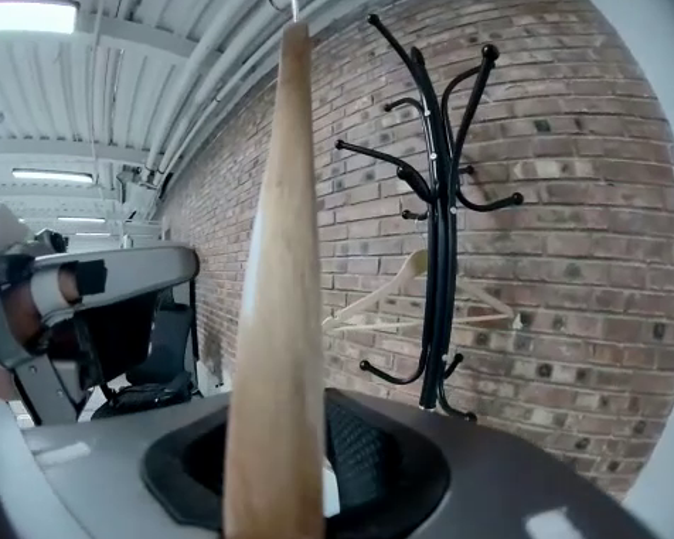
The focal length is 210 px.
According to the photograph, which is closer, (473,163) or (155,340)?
(473,163)

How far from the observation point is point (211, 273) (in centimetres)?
136.6

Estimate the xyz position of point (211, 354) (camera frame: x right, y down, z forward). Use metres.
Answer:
(-0.952, 0.657, 1.386)

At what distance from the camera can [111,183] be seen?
7.763ft

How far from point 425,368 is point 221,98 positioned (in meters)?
1.831

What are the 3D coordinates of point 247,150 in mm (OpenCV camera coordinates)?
(-503, -714, 1107)

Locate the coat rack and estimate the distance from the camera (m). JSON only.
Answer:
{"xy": [441, 211], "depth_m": 0.342}

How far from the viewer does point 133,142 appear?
1689 mm

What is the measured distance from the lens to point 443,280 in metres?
0.339

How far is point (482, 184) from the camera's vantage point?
0.477m

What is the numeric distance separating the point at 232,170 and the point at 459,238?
4.275 feet

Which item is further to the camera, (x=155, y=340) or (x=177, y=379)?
(x=155, y=340)

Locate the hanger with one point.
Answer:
[275,352]

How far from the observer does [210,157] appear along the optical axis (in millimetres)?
1464

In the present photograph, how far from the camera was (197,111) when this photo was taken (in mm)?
1188

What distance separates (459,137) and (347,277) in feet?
1.633

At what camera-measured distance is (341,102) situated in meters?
0.719

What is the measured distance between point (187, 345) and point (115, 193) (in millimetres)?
3630
